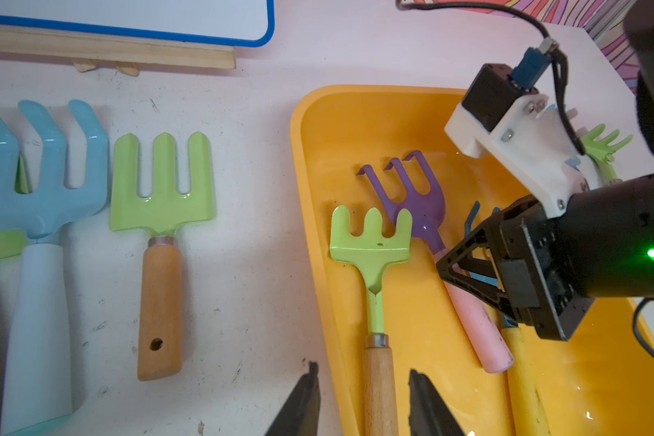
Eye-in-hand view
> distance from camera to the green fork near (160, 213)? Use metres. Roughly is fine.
About 0.22 metres.
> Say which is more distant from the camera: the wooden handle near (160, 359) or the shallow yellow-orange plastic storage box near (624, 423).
The shallow yellow-orange plastic storage box.
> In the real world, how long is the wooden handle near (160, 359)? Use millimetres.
My estimate is 81 millimetres.
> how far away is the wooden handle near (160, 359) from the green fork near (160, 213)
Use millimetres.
approx 108 millimetres
